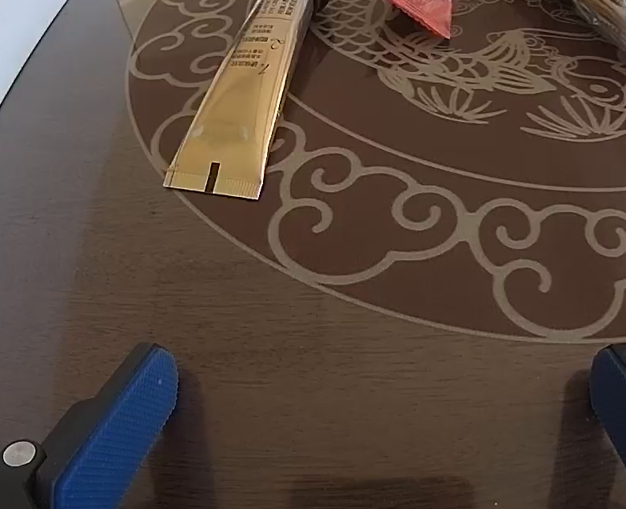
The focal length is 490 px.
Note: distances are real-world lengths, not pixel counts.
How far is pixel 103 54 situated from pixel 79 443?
0.616 ft

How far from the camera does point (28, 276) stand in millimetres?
145

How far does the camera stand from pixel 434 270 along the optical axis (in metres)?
0.130

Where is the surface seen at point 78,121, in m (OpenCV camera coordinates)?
(-0.098, -0.051, 0.181)

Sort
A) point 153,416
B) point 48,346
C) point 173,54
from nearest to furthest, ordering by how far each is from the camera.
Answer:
1. point 153,416
2. point 48,346
3. point 173,54

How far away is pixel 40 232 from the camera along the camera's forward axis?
0.154 m

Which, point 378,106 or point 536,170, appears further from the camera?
point 378,106

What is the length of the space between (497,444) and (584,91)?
0.134 meters

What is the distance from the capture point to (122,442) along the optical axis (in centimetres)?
9.0

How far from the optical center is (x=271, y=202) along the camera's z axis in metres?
0.148

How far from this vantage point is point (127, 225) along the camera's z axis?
0.150 m

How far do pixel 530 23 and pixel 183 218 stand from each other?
0.164m

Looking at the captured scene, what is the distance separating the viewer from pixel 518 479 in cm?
9.9

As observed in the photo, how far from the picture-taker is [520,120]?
154 millimetres

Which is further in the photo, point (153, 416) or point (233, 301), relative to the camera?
point (233, 301)

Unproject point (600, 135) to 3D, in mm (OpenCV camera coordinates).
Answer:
(99, -40, 147)

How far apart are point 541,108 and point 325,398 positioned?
0.122 meters

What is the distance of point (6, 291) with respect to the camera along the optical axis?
0.469ft

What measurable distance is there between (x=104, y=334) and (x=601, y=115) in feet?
0.592

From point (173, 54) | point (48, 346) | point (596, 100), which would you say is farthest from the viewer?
point (173, 54)

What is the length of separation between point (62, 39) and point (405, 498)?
10.10 inches

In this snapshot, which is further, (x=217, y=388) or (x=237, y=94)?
(x=237, y=94)

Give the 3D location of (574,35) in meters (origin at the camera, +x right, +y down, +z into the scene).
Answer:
(0.112, -0.094, 0.176)
